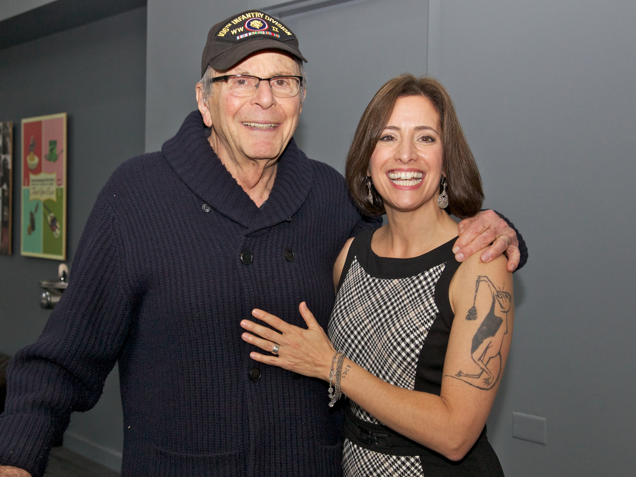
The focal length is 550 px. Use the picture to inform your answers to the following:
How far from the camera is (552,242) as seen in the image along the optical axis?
6.41 ft

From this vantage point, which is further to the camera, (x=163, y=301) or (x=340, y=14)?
(x=340, y=14)

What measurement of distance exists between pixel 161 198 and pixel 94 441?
330 cm

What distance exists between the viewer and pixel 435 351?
4.21 ft

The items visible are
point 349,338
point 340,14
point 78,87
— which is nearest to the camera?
point 349,338

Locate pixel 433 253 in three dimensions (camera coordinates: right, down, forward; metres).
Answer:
(0.29, 0.04, 1.38)

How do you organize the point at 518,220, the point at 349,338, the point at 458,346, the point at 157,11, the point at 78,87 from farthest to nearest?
1. the point at 78,87
2. the point at 157,11
3. the point at 518,220
4. the point at 349,338
5. the point at 458,346

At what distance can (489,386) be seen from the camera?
1.21 metres

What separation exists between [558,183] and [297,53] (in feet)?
3.51

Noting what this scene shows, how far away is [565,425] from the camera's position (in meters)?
1.94

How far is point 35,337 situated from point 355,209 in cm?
371

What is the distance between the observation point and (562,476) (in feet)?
6.39

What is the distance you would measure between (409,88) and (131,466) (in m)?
1.19

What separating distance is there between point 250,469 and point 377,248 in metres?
0.66

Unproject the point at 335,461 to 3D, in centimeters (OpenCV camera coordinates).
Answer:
(5, 59, 144)

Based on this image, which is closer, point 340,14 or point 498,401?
point 498,401

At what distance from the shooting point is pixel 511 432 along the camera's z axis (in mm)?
2071

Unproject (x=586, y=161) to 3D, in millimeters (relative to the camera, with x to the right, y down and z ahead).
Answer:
(911, -261, 1862)

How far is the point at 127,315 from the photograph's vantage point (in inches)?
52.7

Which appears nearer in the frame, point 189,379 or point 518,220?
point 189,379

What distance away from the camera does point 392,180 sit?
1.44 m

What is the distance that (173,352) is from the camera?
134cm

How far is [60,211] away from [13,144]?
3.11 feet
